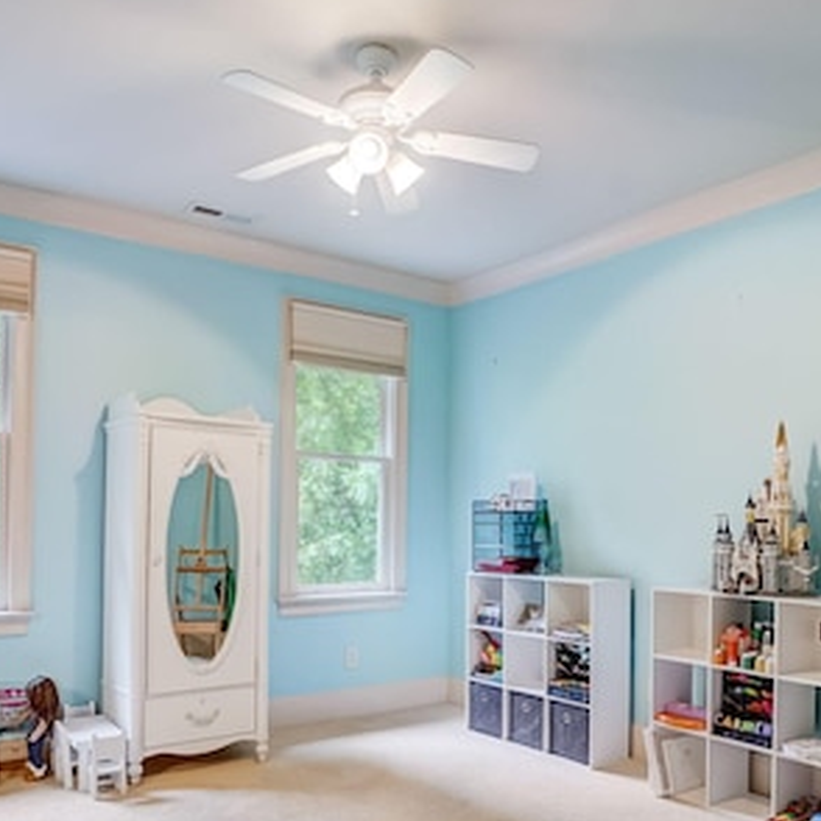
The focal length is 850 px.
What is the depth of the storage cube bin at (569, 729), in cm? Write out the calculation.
Opposite edges: (571, 704), (569, 760)
True span ≈ 26.9 cm
Span in the image = √((571 − 569)² + (760 − 704)²) = 56 px
Depth = focal length × true span ÷ span in the image = 850 × 26.9 ÷ 56 = 408.3 cm
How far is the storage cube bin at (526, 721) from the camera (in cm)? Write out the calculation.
Opposite edges: (526, 693), (526, 746)
True span ≈ 26.9 cm
Span in the image = 746 − 693 = 53 px
Depth = focal length × true span ÷ span in the image = 850 × 26.9 ÷ 53 = 431.4 cm
